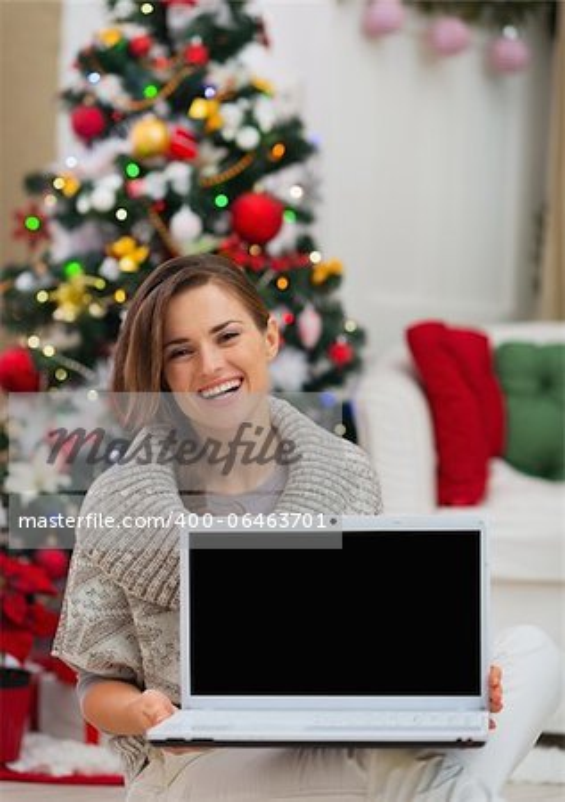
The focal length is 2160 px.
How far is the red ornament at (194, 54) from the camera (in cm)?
462.5
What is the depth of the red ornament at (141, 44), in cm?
467.6
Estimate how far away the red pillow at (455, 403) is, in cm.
465.3
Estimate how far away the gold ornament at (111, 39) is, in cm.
470.4
